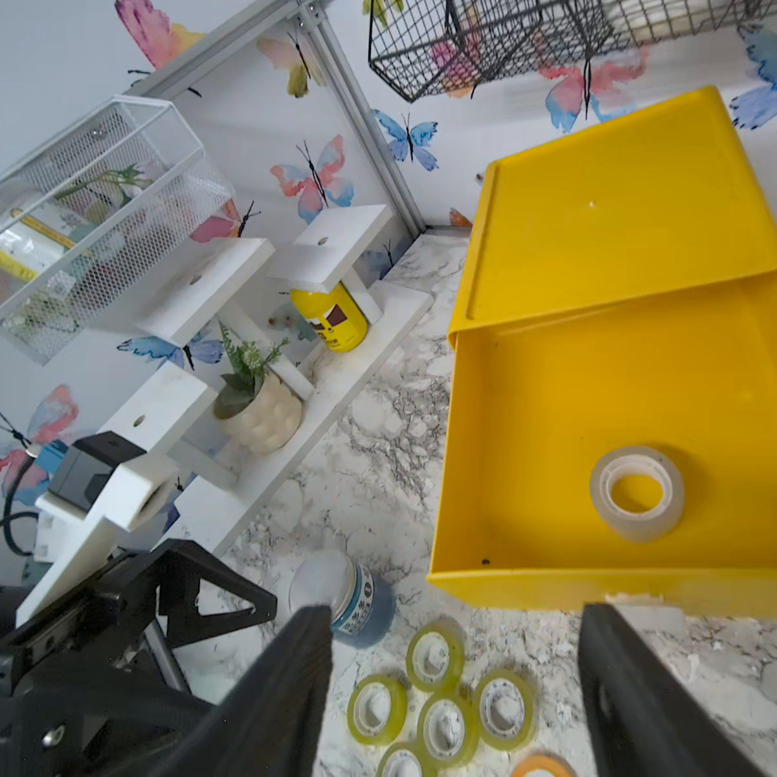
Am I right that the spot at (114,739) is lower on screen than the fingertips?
yes
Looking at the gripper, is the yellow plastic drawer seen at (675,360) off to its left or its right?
right
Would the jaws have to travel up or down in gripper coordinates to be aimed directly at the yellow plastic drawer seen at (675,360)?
down
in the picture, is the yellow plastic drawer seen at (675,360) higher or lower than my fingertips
higher
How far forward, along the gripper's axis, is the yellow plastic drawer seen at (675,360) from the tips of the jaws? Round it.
19 centimetres
